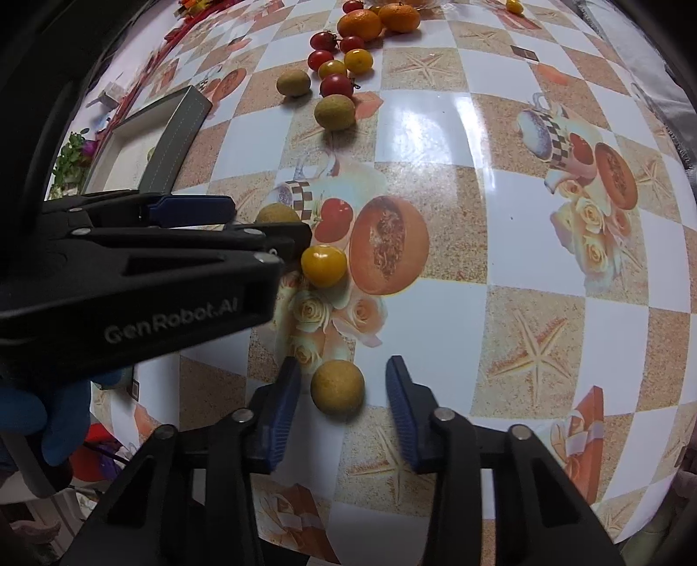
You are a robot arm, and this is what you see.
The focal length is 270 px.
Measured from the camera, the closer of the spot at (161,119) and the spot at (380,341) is the spot at (380,341).
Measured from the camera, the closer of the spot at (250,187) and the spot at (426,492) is the spot at (426,492).
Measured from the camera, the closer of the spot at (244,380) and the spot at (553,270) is the spot at (553,270).
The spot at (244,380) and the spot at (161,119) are 312 millimetres apart.
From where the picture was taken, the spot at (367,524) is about 118 millimetres away.
